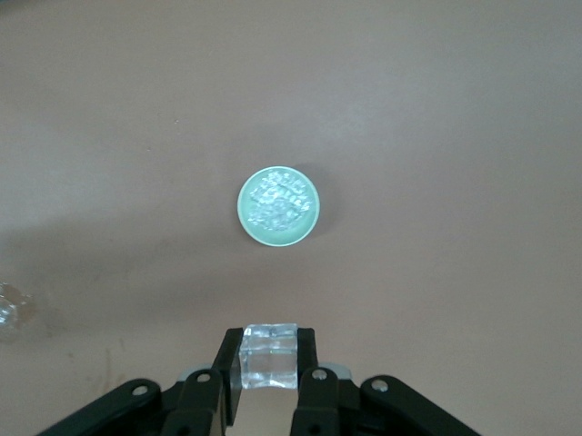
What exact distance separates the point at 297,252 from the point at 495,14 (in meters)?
0.52

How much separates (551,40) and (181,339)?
33.25 inches

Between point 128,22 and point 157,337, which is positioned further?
point 157,337

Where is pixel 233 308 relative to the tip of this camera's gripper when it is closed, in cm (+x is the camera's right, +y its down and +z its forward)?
(-10.3, 10.9, 50.3)

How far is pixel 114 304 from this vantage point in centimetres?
67.0

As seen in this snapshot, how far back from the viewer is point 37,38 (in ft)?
1.96

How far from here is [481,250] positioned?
0.64m

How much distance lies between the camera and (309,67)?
597mm

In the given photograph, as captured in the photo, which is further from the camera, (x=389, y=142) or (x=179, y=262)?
(x=179, y=262)

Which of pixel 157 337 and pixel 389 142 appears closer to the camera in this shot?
pixel 389 142

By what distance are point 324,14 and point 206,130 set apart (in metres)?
0.28

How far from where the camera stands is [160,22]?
59.0 centimetres

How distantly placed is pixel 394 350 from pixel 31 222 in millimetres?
725

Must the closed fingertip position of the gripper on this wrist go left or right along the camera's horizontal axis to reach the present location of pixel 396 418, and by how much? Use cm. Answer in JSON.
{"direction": "right", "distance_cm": 3.9}

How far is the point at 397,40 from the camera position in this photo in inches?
23.16

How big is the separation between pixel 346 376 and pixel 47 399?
83.3 centimetres

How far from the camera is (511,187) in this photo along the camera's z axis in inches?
24.54

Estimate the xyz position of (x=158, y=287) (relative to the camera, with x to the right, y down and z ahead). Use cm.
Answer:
(-25.4, 12.9, 66.3)

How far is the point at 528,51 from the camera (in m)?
0.59

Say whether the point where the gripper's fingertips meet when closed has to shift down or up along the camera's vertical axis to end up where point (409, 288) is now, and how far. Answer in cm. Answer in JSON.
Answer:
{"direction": "down", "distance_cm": 6.9}

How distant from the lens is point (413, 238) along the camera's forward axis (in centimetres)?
64.1

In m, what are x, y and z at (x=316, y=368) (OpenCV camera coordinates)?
(0.008, 0.051, 0.120)

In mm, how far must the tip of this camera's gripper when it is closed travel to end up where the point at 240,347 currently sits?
20

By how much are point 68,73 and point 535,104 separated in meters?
0.81

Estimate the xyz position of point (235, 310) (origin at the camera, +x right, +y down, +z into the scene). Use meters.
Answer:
(-0.108, 0.172, 0.667)
